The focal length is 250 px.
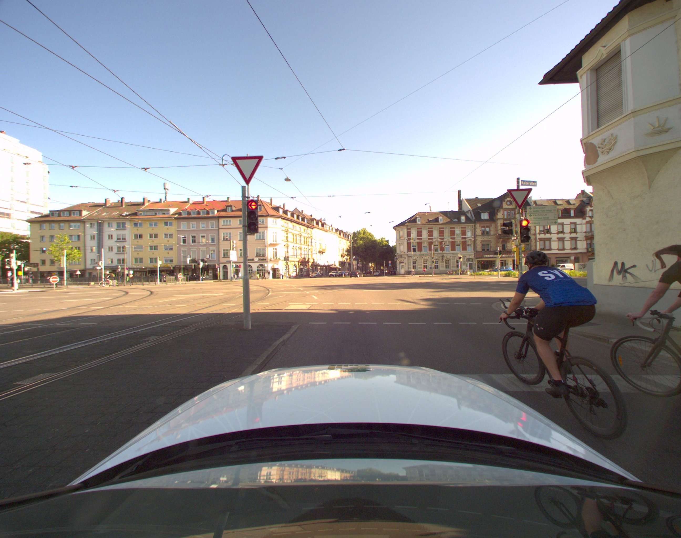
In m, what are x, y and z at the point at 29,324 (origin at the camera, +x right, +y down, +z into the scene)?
(-9.14, 1.64, 7.36)

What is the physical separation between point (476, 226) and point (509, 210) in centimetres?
785

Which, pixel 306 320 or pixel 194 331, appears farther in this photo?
pixel 306 320

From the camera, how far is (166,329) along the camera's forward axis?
6.39 metres

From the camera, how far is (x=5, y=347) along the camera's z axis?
491 centimetres

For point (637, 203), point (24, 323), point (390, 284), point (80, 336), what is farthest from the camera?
point (390, 284)

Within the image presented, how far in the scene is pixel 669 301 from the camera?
2951 millimetres

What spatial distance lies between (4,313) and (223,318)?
10703 mm

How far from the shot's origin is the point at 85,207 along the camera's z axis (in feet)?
208

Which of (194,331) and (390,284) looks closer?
(194,331)

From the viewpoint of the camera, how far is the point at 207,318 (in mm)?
7717

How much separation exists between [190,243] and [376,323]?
6340 centimetres

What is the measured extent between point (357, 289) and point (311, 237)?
59842mm

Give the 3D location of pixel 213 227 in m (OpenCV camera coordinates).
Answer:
(-30.27, -8.94, 58.45)

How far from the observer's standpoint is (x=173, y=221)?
58494mm

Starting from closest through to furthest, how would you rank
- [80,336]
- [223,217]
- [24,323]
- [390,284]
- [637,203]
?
[80,336]
[637,203]
[24,323]
[390,284]
[223,217]

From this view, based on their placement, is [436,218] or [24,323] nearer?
[24,323]

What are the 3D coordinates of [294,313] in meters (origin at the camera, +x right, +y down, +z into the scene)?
(-1.65, 1.48, 8.35)

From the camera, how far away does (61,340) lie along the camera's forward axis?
537cm

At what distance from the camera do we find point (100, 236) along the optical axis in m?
58.4

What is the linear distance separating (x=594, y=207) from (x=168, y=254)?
69924mm

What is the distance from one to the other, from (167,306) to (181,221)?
188 feet

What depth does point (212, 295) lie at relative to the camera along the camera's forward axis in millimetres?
15180
